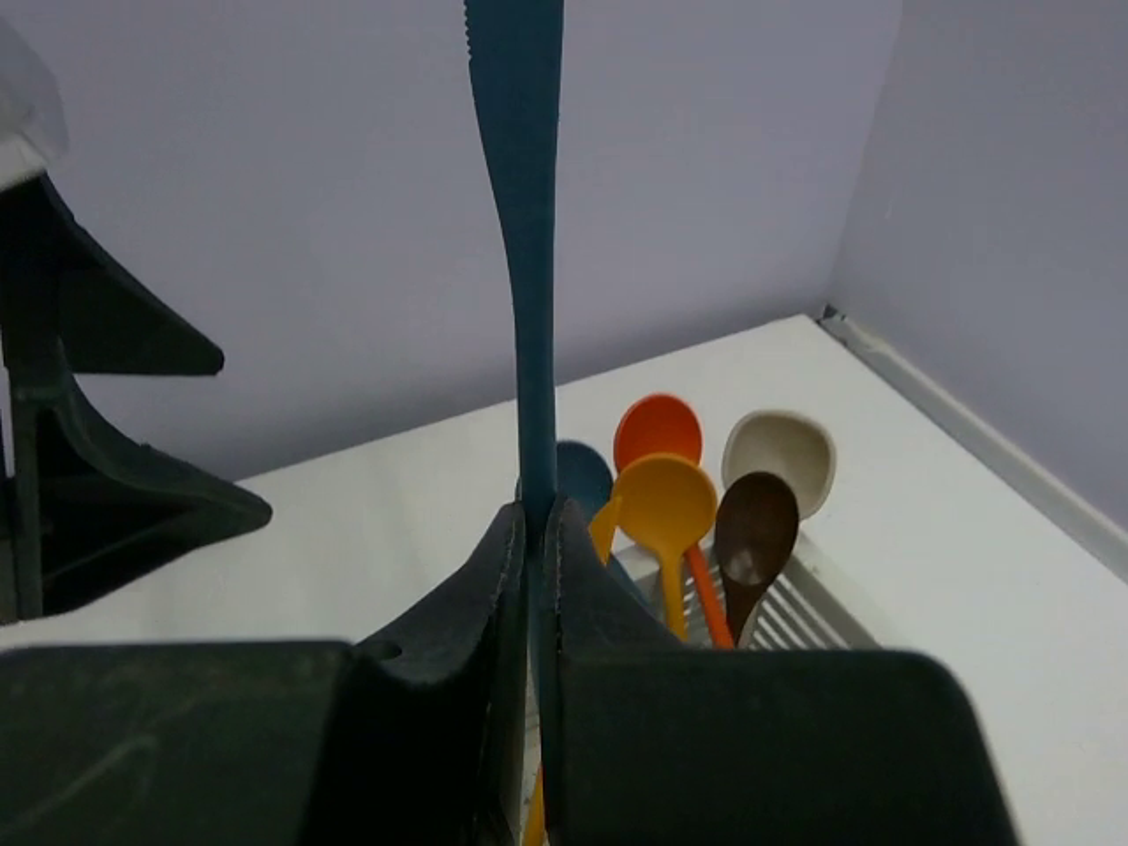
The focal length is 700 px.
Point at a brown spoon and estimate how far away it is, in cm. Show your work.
Location: (758, 515)
Edges: (714, 548), (784, 565)
Size in pixels = √((784 − 714)² + (565 − 548)²) = 72 px
Physical size ≈ 2.9 cm
Distance from the camera = focal length × physical size ÷ size in pixels = 700 × 2.9 ÷ 72 = 28.2 cm
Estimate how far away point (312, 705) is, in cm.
3.2
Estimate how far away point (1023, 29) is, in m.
0.436
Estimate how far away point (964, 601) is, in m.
0.415
